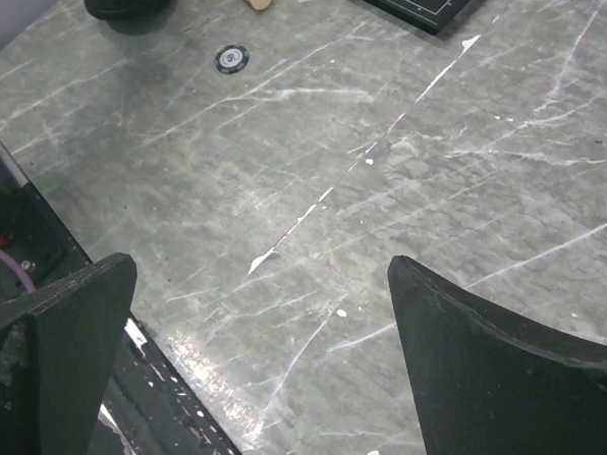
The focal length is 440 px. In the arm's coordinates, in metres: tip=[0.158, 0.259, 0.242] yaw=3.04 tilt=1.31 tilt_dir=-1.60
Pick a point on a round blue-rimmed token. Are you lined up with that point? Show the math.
Round blue-rimmed token: pixel (233, 57)
Spot straight below the gripper: (343, 350)
Error right in the picture ~ -0.103 m
Error up in the picture ~ 0.320 m
Picture right, in the arm's axes = (cos(yaw), sin(yaw)) = (cos(3.04), sin(3.04)) = (-0.995, 0.101)
Picture up, in the arm's axes = (-sin(yaw), cos(yaw)) = (-0.101, -0.995)
Move = error right * picture right + error up * picture up = -0.103 * (-0.995, 0.101) + 0.320 * (-0.101, -0.995) = (0.070, -0.329) m
New position = tip + move = (0.158, 0.259) + (0.070, -0.329) = (0.228, -0.070) m
Distance to move = sqrt(0.070**2 + (-0.329)**2) = 0.336 m
Lined up (within 0.02 m)? 0.336 >= 0.02, so no
